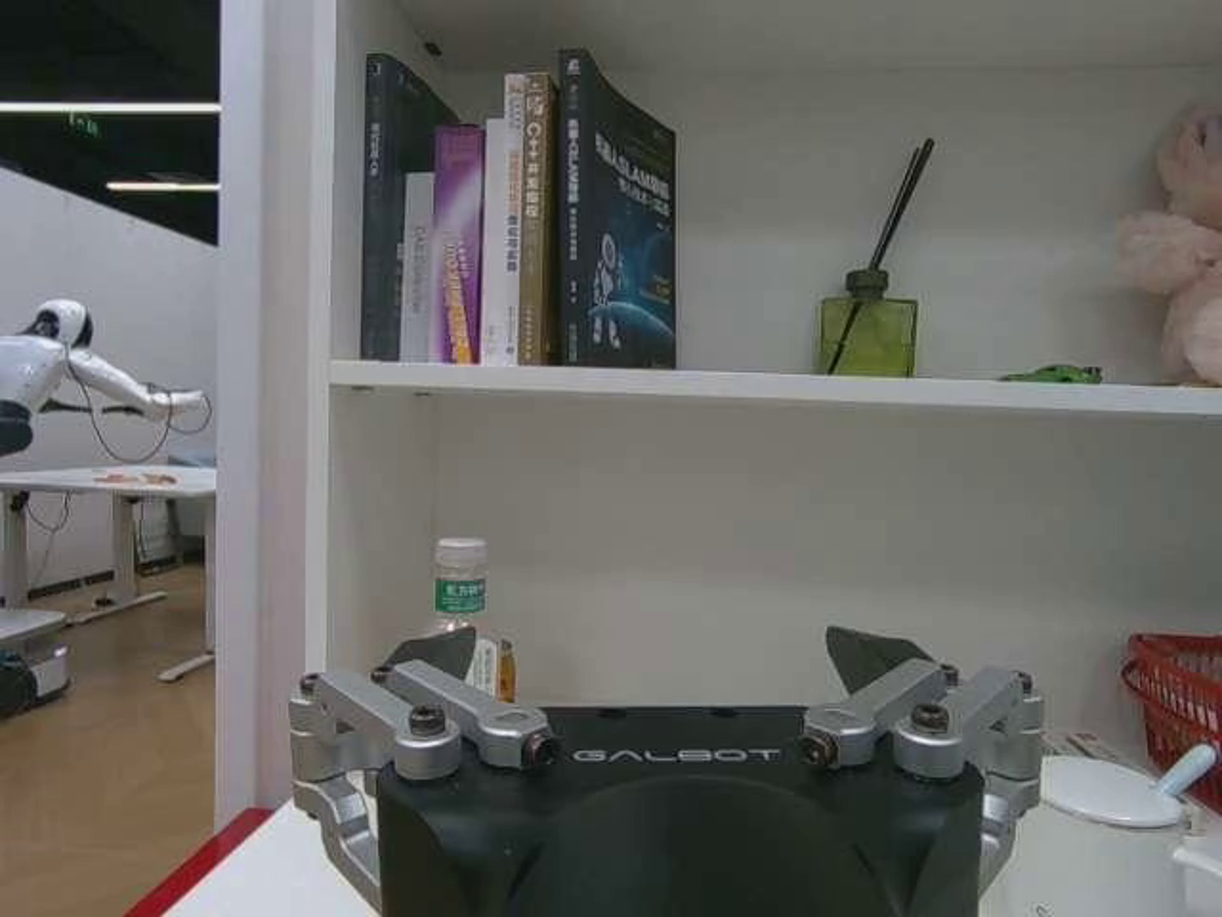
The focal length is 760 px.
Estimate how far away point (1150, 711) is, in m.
0.694
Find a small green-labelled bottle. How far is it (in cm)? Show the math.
Pixel: (867, 329)
Endpoints: (819, 319), (914, 325)
Span in the image = √((914 - 819)² + (325 - 319)²) = 95 px
Real span ≈ 9.0 cm
Distance from the camera = focal length × real span / span in the image = 760 × 9.0 / 95 = 72.0 cm
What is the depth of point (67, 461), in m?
3.923
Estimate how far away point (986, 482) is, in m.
0.758
